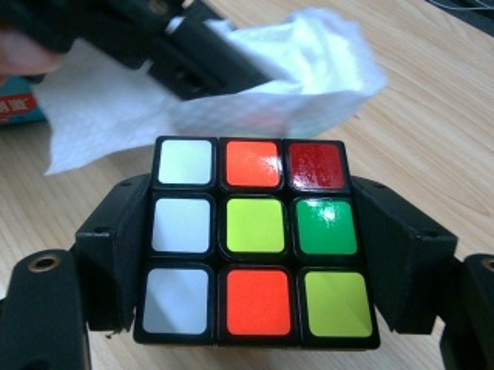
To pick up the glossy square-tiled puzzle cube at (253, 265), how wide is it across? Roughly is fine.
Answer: 2 in.
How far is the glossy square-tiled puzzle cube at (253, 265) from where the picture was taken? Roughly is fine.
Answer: 3 in.
